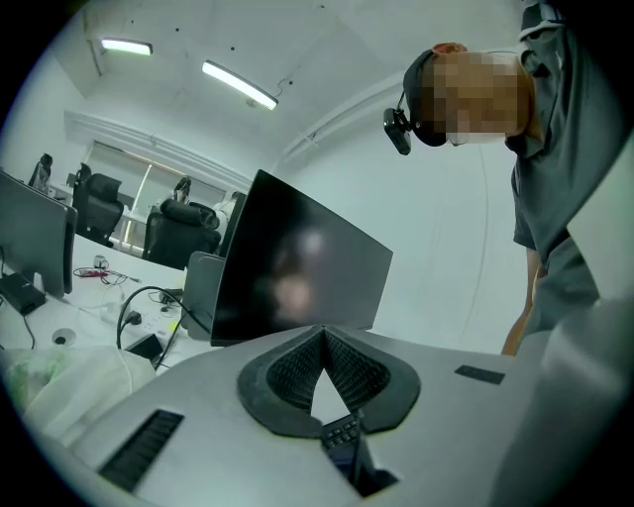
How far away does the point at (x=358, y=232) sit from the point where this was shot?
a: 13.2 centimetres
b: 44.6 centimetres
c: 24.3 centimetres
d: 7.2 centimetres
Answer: b
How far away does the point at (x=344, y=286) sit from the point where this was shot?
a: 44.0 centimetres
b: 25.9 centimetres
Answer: a
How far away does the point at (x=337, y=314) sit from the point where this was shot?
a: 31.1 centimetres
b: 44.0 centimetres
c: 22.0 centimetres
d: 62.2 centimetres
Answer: b
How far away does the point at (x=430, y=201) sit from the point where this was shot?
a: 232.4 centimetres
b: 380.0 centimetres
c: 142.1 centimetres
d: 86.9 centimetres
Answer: d
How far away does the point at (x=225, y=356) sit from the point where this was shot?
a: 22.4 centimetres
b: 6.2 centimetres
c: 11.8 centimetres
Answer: b
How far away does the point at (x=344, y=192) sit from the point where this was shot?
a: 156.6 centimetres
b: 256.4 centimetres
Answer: a
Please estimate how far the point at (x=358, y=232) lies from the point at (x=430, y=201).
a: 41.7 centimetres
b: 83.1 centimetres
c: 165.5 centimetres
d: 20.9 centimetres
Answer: b
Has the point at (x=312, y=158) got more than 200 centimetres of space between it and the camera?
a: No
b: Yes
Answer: b
